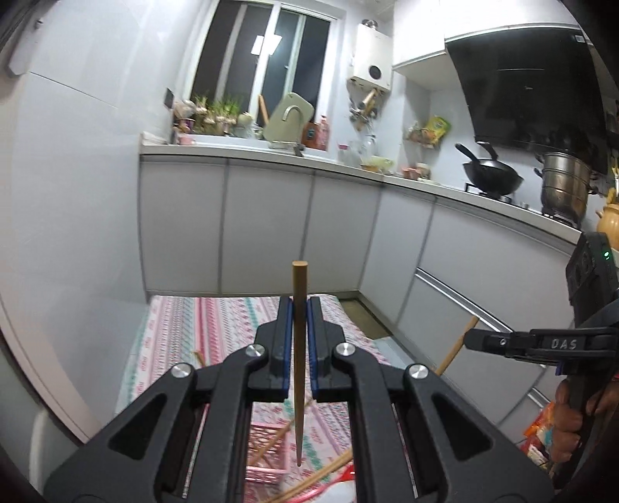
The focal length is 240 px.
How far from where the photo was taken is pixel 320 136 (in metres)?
1.432

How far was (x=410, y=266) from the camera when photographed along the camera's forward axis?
0.954 meters

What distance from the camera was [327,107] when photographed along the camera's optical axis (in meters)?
1.429

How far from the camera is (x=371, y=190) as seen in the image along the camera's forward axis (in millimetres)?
1128

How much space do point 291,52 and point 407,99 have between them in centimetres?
88.8

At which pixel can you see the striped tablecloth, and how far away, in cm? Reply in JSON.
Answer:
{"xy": [217, 329], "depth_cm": 51.7}

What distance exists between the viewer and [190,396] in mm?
55

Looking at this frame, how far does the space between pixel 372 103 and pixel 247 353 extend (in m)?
1.732

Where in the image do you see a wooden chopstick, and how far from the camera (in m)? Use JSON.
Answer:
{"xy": [299, 372], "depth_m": 0.117}

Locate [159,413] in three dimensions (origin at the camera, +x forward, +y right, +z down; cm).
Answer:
(4.8, -4.1, 4.9)

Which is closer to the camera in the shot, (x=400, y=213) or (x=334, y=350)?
(x=334, y=350)

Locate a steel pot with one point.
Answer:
[565, 186]

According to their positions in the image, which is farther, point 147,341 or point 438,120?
point 438,120

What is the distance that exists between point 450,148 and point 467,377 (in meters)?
1.246

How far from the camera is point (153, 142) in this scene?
805mm

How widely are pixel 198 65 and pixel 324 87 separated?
2.954 ft

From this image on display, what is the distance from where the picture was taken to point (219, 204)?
0.909 m

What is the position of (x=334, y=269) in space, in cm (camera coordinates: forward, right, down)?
(120.5, 17.6, 11.8)

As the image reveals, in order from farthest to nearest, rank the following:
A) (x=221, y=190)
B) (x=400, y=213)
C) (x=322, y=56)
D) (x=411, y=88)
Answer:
(x=322, y=56)
(x=411, y=88)
(x=400, y=213)
(x=221, y=190)

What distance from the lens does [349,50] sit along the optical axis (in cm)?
123.1

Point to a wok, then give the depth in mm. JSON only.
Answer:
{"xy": [491, 178], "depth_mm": 712}

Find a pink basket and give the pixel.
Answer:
(267, 457)
